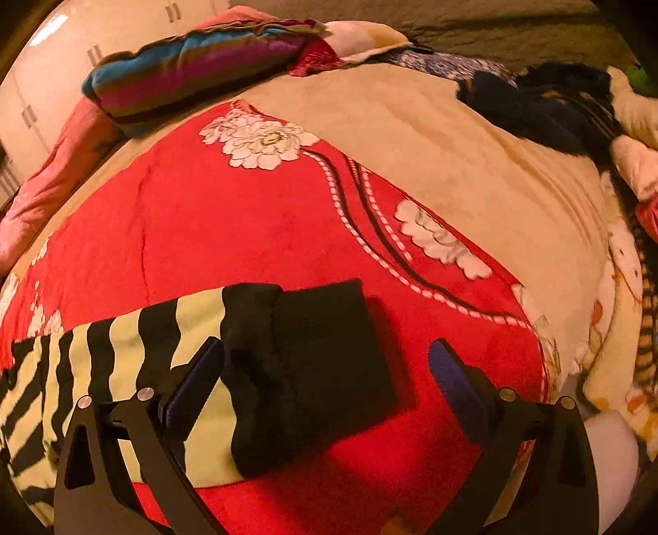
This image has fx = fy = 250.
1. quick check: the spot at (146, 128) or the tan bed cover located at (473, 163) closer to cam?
The tan bed cover located at (473, 163).
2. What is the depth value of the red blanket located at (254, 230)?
Maybe 19.9 cm.
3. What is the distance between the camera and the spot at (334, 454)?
It's 10.6 cm away.
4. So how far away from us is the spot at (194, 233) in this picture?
Depth: 20.7 cm.
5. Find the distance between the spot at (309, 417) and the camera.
About 10.9 cm from the camera.
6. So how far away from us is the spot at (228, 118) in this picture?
Depth: 33.1 cm.
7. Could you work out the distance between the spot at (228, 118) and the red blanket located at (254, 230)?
My estimate is 26.9 cm.
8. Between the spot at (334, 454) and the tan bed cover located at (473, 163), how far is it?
Roughly 28.6 cm.
